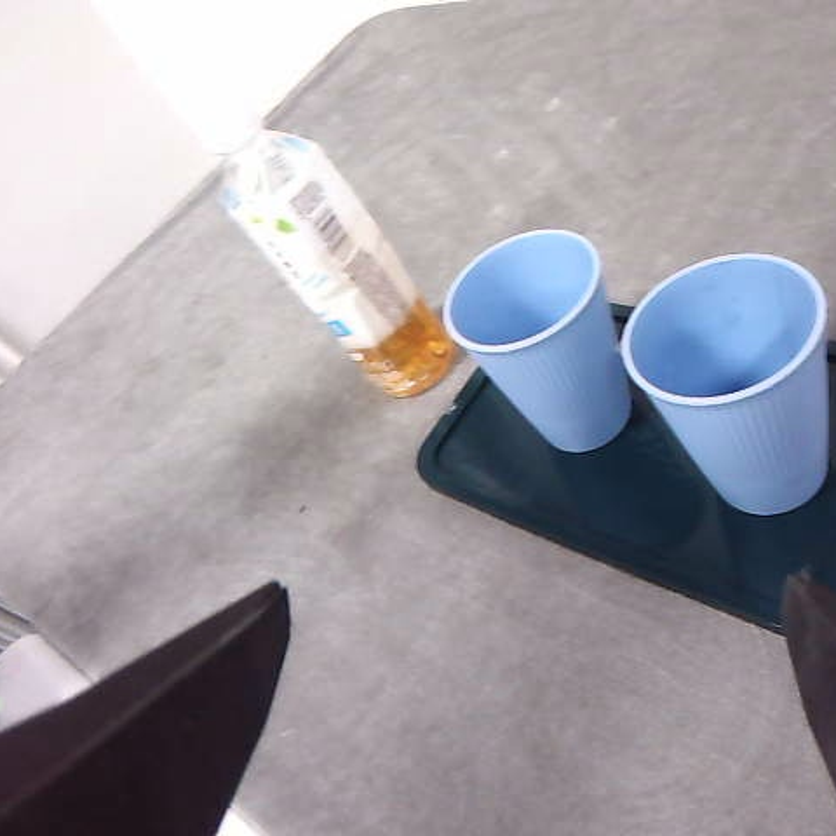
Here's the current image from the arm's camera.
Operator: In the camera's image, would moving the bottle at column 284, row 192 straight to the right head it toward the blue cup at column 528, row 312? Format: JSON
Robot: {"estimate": "yes"}
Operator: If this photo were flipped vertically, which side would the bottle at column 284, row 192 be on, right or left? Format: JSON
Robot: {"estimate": "left"}
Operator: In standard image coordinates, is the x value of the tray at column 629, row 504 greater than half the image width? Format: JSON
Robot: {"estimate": "yes"}
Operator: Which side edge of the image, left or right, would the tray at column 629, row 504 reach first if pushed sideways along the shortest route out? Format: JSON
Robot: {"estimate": "right"}
